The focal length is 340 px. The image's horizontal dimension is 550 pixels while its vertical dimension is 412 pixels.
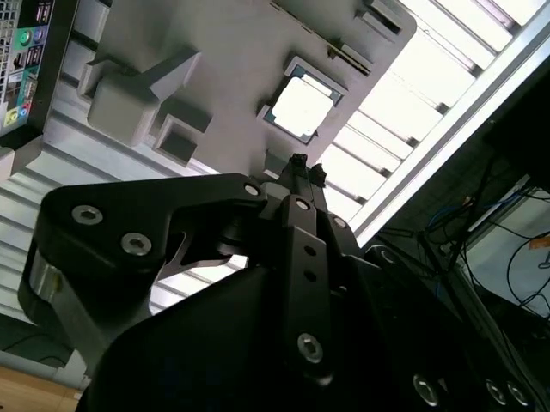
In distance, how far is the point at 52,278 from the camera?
0.243 feet

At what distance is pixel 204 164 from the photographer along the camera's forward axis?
1.127 ft

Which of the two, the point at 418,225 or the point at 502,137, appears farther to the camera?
the point at 418,225

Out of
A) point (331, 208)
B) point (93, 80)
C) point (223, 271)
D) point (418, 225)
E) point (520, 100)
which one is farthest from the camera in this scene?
point (418, 225)

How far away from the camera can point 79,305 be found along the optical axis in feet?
0.222

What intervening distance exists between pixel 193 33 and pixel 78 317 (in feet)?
0.880

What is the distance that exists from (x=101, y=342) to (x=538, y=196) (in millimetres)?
1423

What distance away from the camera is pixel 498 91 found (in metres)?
0.306

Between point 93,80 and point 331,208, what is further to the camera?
point 331,208

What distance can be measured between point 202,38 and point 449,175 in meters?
1.244

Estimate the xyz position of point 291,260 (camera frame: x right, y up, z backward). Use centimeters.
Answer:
(0.5, -1.4, -8.5)

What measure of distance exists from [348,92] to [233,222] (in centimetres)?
22.2

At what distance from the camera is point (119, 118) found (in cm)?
17.4

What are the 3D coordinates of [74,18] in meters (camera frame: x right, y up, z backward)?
(-0.158, 0.148, -0.267)

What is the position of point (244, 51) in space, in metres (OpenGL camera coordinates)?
(-0.024, 0.129, -0.286)

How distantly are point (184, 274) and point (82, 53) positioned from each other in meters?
0.266

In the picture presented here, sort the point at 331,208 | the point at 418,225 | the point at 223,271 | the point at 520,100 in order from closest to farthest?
the point at 331,208, the point at 223,271, the point at 520,100, the point at 418,225

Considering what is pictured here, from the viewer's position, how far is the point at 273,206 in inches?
4.84

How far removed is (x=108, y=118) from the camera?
174mm

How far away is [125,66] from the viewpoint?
11.55 inches

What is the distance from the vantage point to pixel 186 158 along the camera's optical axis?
307 mm

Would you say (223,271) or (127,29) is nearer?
(127,29)

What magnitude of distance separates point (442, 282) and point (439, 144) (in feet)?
2.956
